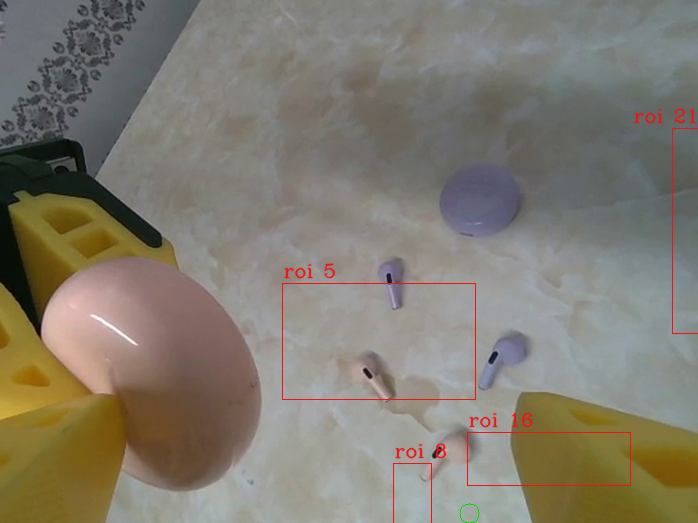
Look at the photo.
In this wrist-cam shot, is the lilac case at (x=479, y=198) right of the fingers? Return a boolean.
true

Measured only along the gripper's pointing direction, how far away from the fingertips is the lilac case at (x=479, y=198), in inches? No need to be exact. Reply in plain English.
In the pointing direction, the distance still to close between the jaws and the lilac case at (x=479, y=198) is 9 inches.

